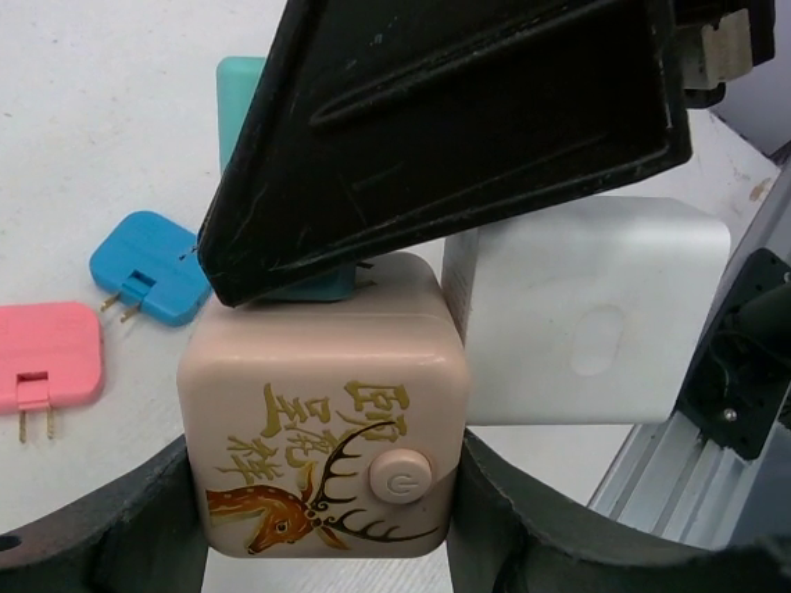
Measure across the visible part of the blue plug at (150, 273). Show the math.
Physical size ≈ 6.4 cm
Edge pixels: (127, 318), (176, 225)
Size in the image = √((176 − 127)² + (318 − 225)²) = 105 px
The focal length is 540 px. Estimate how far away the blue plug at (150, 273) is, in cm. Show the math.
Distance = focal length × physical size ÷ size in the image = 540 × 6.4 ÷ 105 = 32.9 cm
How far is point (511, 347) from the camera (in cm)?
12.0
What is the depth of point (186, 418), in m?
0.103
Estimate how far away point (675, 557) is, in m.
0.058
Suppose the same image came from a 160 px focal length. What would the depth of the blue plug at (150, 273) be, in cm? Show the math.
Distance = focal length × physical size ÷ size in the image = 160 × 6.4 ÷ 105 = 9.8 cm
